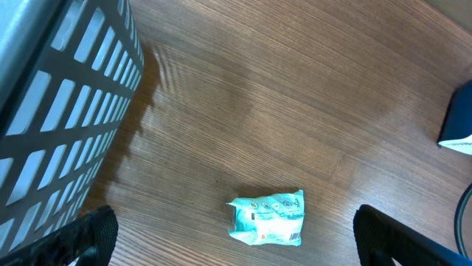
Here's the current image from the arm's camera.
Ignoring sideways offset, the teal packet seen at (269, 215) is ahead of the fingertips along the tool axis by 16 cm.
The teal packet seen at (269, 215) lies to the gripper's right.
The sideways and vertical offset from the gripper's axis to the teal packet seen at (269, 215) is 4 cm right and 16 cm down.
